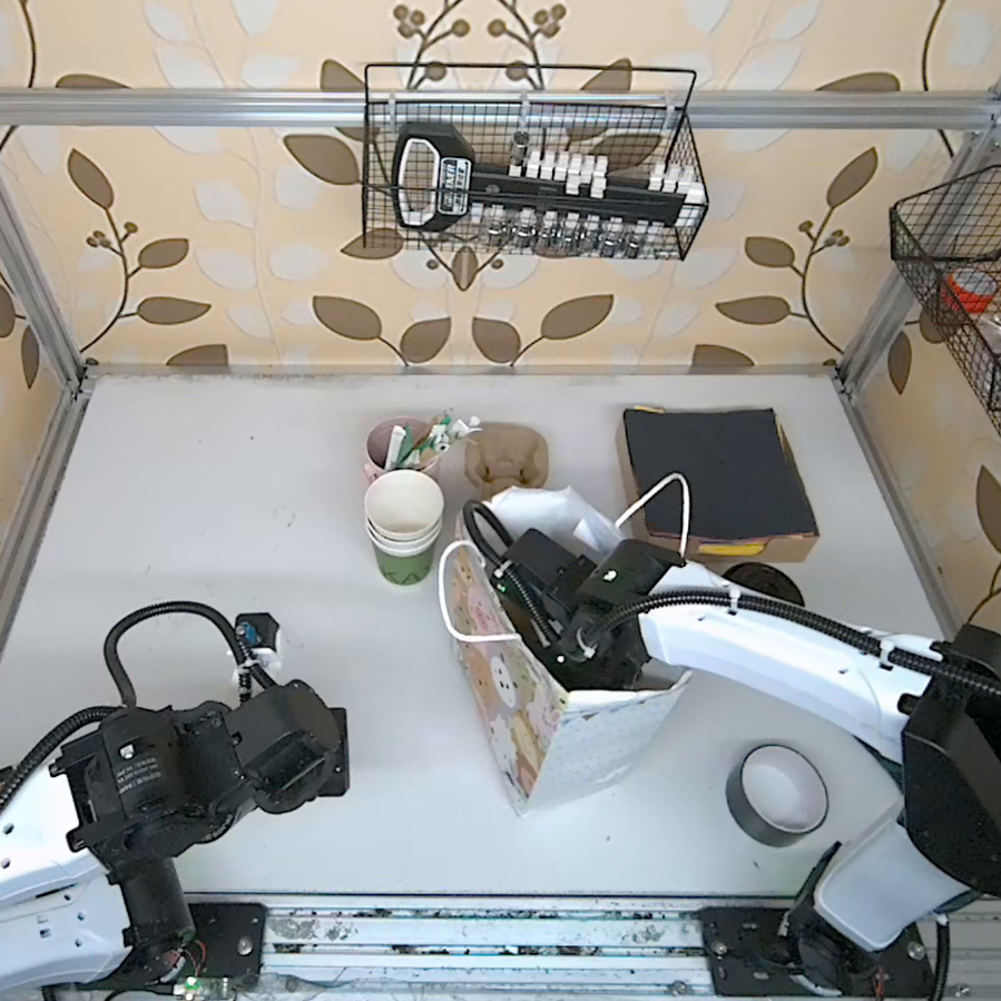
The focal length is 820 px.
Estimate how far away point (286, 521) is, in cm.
106.3
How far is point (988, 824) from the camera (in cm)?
43.3
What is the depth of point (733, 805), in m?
0.837
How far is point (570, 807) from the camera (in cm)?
84.4
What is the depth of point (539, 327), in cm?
120.9
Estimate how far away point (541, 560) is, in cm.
68.1
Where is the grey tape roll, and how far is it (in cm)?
(758, 832), 82.6 cm
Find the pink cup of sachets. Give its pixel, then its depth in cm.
(392, 442), 90.0 cm
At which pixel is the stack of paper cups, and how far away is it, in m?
(402, 513), 0.967 m
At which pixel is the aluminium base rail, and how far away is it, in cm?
(670, 940), 76.7 cm
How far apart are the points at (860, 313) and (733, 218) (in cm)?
27.5
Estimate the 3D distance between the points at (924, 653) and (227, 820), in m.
0.447
